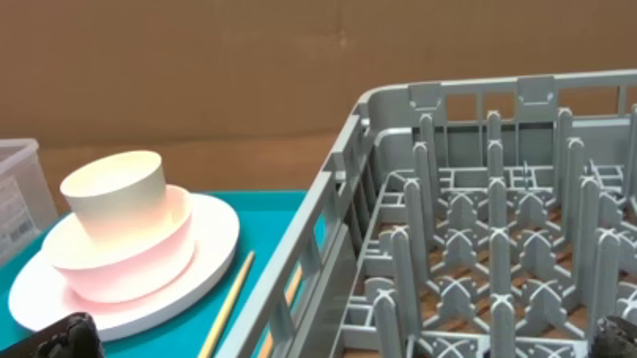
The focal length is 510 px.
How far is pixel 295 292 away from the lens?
29.4 cm

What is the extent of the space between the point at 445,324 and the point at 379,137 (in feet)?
0.620

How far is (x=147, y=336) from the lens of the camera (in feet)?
1.240

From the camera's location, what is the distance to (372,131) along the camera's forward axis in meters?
0.452

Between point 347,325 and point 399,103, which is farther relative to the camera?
point 399,103

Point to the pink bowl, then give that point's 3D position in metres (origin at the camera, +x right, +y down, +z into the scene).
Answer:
(120, 253), at (-0.154, 0.058, 0.409)

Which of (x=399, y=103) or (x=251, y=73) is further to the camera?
(x=251, y=73)

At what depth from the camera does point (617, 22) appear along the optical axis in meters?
0.498

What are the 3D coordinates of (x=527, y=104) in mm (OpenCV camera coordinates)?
(177, -63, 422)

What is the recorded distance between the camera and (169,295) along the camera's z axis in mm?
388

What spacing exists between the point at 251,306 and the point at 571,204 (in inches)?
10.59

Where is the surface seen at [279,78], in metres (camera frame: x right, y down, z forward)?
(-0.047, -0.125, 0.631)

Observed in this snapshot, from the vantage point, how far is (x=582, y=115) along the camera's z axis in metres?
0.429

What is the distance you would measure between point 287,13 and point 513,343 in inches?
18.14

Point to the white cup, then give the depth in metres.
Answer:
(114, 190), 0.394 metres

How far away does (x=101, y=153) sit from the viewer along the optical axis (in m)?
0.730

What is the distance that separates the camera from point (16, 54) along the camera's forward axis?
72.4cm

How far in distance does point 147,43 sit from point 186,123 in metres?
0.116

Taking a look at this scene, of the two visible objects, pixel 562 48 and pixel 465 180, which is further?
pixel 562 48
